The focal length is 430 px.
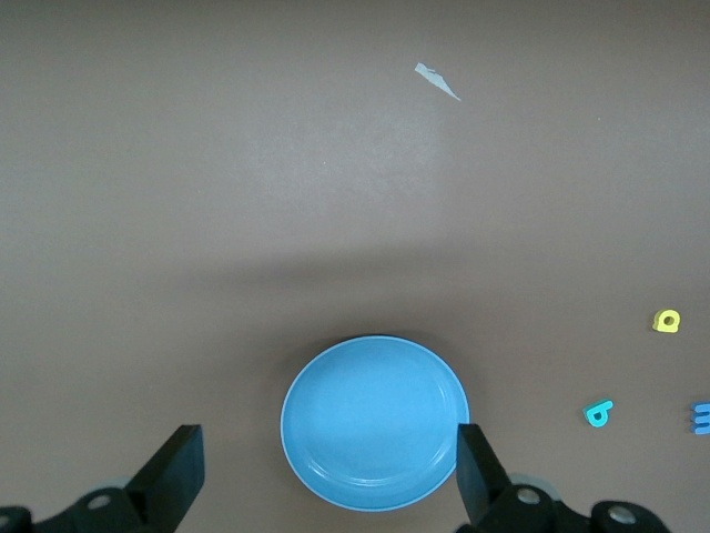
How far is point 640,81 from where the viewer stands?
1.404 ft

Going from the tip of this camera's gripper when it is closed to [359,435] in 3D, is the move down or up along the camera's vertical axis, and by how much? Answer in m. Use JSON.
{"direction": "down", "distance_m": 0.117}

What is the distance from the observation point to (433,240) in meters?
0.444

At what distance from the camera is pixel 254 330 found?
0.451 m

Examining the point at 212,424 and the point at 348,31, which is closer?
the point at 348,31

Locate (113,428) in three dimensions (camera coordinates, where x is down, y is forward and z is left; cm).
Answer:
(16.9, 46.1, 26.4)

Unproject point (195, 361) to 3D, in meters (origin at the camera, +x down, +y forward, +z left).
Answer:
(0.095, 0.453, 0.172)

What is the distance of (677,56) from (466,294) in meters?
0.315

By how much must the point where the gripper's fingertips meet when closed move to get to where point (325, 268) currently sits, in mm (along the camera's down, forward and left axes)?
(-66, 280, 23)

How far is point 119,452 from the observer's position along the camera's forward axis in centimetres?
46.5

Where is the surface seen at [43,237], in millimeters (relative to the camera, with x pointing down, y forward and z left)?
(-34, 427, 315)

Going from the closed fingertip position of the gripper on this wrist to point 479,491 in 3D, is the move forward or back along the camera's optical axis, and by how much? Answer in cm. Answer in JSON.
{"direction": "back", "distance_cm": 4.3}

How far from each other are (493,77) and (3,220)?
1.657 ft

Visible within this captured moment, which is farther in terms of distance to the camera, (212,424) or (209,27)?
(212,424)

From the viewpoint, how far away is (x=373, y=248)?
44.3 centimetres

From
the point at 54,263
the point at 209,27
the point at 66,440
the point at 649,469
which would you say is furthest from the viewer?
the point at 649,469

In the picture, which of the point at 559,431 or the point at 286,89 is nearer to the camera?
the point at 286,89

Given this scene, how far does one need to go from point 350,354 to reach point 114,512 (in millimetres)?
358

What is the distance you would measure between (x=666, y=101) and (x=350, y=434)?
476mm

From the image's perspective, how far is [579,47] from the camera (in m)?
0.421

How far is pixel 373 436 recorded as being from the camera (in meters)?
0.469

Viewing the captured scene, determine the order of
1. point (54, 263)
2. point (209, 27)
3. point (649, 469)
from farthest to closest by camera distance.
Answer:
point (649, 469), point (54, 263), point (209, 27)

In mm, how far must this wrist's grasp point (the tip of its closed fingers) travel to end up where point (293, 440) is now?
316

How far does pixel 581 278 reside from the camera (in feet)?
1.499

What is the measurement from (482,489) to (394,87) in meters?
0.386

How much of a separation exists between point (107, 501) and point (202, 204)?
361 millimetres

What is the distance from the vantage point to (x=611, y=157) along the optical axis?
438 mm
